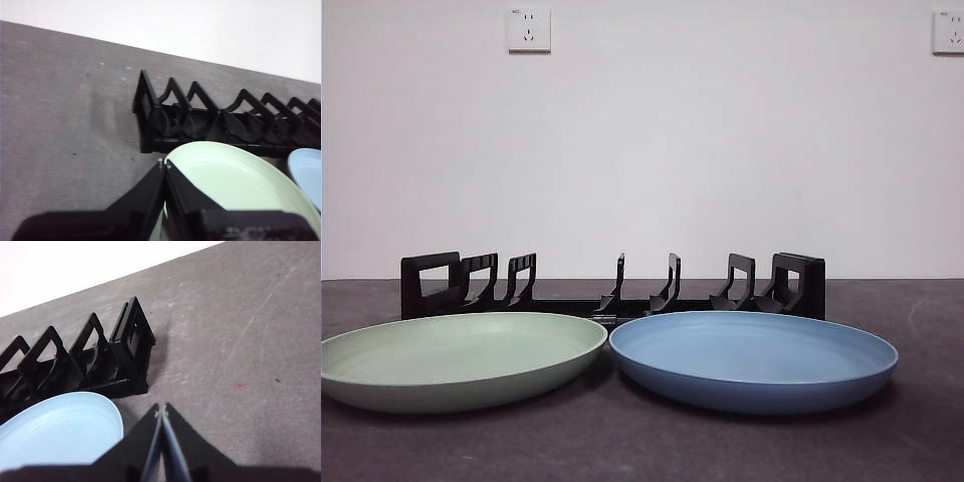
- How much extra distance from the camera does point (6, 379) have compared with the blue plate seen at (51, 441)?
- 0.153m farther.
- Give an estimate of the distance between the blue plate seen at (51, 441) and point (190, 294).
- I'd say 0.347m.
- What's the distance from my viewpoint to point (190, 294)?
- Depth: 0.527m.
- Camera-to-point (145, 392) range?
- Its depth is about 0.344m.
